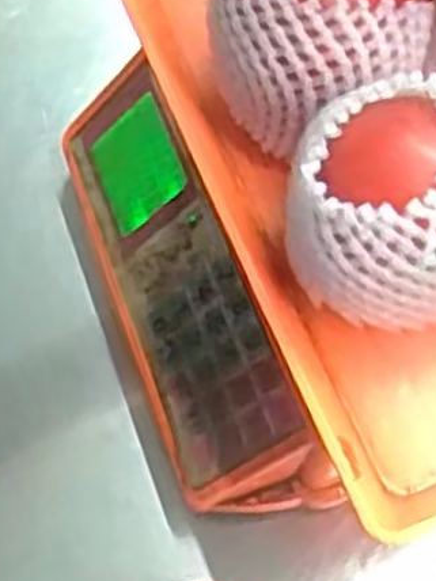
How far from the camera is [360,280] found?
32.8 cm

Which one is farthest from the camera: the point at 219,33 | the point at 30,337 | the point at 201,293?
the point at 30,337

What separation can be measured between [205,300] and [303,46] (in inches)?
5.26

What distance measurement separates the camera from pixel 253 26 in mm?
355

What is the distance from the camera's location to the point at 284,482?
442 mm

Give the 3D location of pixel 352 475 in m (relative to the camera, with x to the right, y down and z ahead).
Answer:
(0.047, 0.065, 0.348)

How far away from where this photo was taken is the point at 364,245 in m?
0.317

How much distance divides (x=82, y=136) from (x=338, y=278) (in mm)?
208

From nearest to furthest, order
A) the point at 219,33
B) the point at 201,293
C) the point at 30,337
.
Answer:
the point at 219,33 < the point at 201,293 < the point at 30,337

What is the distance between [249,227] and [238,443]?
9.6 cm

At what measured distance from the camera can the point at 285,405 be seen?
40.3cm

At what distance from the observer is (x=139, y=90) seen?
46.7 cm

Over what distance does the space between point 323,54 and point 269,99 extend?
33 millimetres

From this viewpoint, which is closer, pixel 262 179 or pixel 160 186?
pixel 262 179

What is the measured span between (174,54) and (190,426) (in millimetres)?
168

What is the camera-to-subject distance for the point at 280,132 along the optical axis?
1.263 feet

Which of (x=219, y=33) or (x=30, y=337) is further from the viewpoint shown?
(x=30, y=337)

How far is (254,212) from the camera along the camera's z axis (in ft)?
1.282

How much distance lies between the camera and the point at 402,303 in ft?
1.085

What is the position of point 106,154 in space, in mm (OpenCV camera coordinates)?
(-56, -69, 483)

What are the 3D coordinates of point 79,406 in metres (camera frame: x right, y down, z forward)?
(-0.111, 0.092, 0.785)

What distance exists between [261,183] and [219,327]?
73 mm
